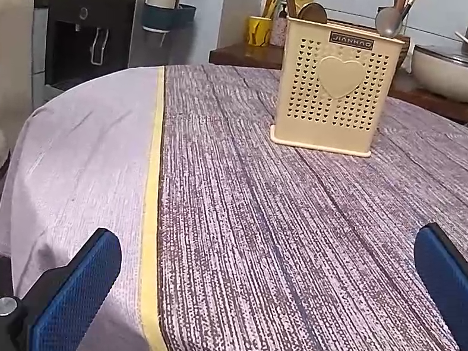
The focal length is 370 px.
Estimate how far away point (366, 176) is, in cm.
40.1
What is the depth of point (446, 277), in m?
0.084
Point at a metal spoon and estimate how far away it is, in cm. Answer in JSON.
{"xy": [387, 22], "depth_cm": 44.8}
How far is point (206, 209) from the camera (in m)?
0.290
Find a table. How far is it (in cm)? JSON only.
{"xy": [297, 261], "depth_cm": 24.6}
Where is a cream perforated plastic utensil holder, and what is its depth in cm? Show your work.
Pixel: (335, 89)
Edge pixels: (280, 78), (387, 96)
Apparent span = sqrt((387 - 280)^2 + (96 - 78)^2) = 109 px
Physical span: about 13.3 cm
Distance = focal length * physical span / apparent span = 370 * 13.3 / 109 = 45.1 cm
